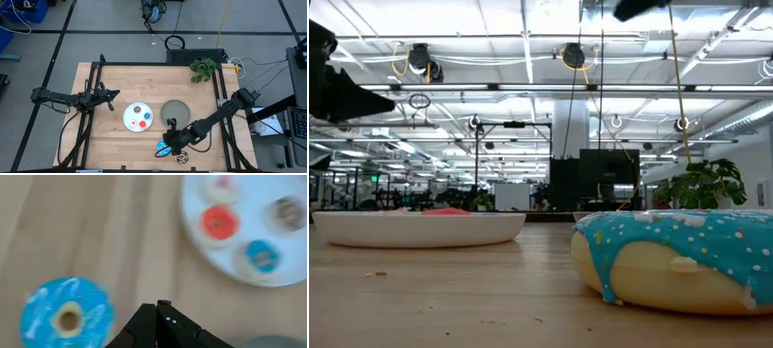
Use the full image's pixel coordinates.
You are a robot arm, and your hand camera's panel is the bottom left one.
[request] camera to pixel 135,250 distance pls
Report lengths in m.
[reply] 0.258 m
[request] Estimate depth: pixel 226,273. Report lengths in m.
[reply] 0.267 m
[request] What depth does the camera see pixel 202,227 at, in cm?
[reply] 27.5 cm
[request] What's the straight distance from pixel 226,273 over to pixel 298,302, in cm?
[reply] 10.6 cm
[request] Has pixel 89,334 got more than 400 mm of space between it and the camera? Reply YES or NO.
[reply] NO
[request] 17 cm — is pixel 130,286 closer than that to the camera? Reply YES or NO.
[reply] NO
